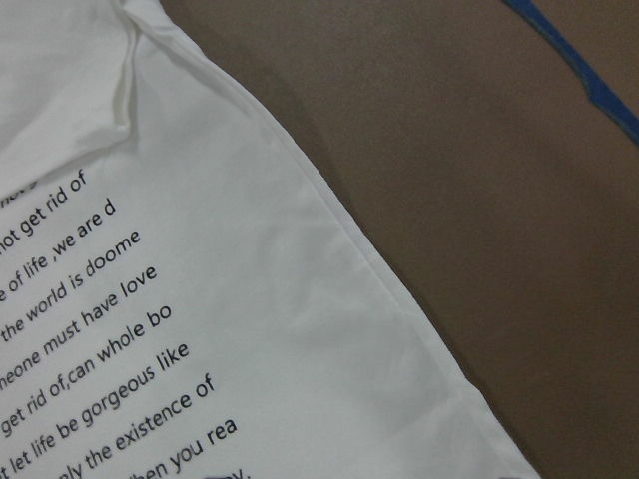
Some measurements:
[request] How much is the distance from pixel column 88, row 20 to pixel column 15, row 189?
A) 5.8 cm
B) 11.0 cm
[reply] B) 11.0 cm
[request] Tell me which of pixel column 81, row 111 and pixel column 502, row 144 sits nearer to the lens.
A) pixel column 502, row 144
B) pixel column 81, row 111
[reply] A) pixel column 502, row 144
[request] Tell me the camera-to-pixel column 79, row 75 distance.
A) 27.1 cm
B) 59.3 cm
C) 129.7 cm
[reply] A) 27.1 cm
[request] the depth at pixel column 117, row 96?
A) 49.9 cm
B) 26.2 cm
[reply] B) 26.2 cm
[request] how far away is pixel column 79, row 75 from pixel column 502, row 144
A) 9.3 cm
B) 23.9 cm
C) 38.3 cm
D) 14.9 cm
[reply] B) 23.9 cm
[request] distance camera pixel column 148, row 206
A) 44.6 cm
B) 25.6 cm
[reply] B) 25.6 cm
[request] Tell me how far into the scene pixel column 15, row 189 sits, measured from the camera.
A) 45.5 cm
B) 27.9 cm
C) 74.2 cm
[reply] B) 27.9 cm
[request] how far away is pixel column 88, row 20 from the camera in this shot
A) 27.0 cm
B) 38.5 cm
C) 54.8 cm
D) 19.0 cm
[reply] A) 27.0 cm
